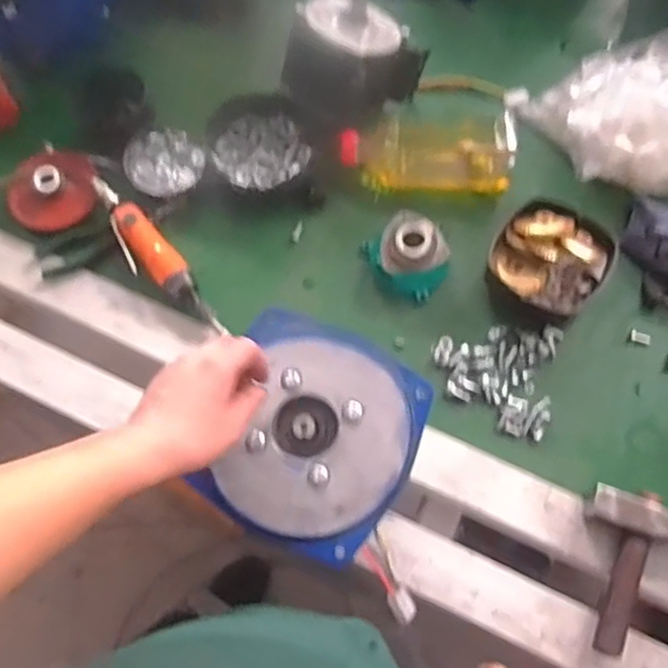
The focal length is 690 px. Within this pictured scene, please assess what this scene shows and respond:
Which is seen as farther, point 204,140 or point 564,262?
point 204,140

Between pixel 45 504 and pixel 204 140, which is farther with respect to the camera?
pixel 204 140

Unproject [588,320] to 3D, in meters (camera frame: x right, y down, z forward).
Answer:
(0.303, -0.016, 0.821)

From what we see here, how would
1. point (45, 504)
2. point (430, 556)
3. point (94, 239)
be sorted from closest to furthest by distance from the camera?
point (45, 504), point (430, 556), point (94, 239)

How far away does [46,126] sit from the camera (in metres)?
0.936

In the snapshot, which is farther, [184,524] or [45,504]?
[184,524]

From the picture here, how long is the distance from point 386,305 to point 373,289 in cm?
2.7

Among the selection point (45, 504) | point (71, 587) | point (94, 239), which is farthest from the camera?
point (71, 587)

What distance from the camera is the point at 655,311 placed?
83.1 centimetres

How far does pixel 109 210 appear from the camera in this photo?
0.852m

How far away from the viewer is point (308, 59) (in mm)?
836

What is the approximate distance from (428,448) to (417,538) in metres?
0.099

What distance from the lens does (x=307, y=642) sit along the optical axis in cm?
44.2

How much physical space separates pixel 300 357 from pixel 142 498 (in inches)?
37.31

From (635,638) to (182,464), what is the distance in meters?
0.498

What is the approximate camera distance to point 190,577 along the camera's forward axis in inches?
56.98

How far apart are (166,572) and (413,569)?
0.875m

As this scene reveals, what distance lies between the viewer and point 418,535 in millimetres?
749

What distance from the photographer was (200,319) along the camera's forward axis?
2.712 feet

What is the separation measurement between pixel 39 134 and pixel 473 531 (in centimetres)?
97.9

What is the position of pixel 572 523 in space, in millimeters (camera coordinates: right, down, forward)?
(255, 203, 736)

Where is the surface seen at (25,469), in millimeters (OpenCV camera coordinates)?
(-202, 89, 451)

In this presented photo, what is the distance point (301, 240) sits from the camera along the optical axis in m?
0.872
